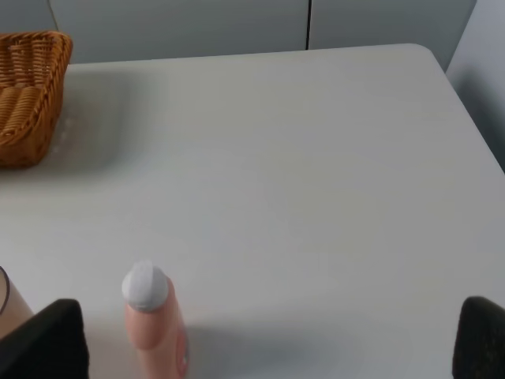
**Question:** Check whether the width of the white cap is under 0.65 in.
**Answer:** No.

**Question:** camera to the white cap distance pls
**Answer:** 11.9 in.

